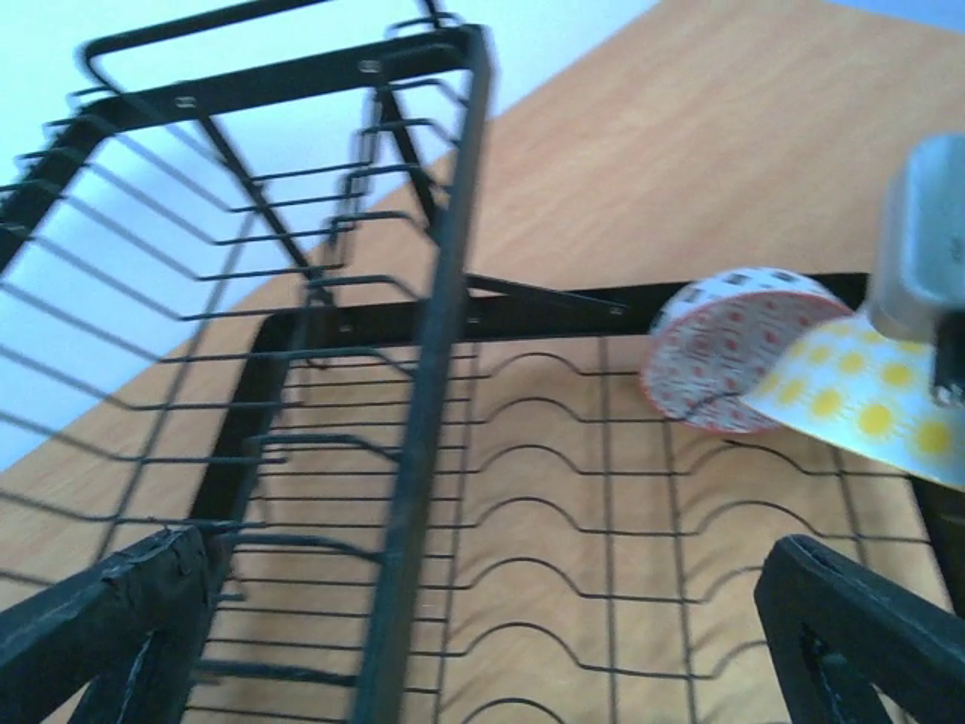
### Does forward motion of 0.15 meters put the gripper's fingertips on the near side of the point level with the sun bowl at x=860, y=415? Answer yes or no.
No

### hey, quick one: if someone slid the patterned bowl at x=732, y=347 over to the sun bowl at x=860, y=415, would it be getting closer to the camera or farther from it?
Closer

### right or left: to end up in the horizontal centre of the frame, which way does the patterned bowl at x=732, y=347 move?
Left

### Must the sun bowl at x=860, y=415 go left or right to be in the horizontal centre of the picture?
Left

